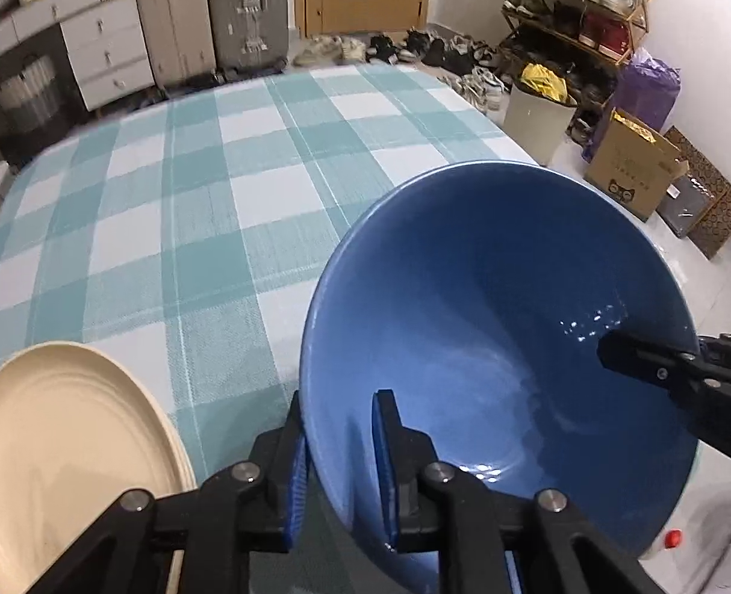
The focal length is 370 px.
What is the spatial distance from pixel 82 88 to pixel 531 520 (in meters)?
1.875

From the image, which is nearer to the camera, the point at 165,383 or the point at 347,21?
the point at 165,383

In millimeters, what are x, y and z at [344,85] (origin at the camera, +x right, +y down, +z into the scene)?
(-28, -310, 477)

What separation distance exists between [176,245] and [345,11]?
2.293 meters

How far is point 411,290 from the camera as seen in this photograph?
160 mm

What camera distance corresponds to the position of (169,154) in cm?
36.3

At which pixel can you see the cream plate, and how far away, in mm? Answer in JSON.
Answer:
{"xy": [66, 465], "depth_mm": 162}

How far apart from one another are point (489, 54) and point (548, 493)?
6.919 feet

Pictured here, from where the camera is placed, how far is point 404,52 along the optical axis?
1597 millimetres

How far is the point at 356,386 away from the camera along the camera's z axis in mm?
131

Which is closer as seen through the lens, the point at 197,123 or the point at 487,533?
the point at 487,533

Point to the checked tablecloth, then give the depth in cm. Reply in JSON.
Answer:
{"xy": [205, 218], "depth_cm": 30.5}

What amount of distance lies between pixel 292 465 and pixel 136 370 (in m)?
0.202

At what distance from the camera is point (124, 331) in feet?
0.774

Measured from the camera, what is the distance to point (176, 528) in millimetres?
57

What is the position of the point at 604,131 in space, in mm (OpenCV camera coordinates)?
(901, -620, 1070)

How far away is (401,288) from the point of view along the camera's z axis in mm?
155

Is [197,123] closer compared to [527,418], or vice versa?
[527,418]

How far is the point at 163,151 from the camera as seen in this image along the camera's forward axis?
1.205ft

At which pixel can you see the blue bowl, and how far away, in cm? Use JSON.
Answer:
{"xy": [494, 351], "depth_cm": 18.0}
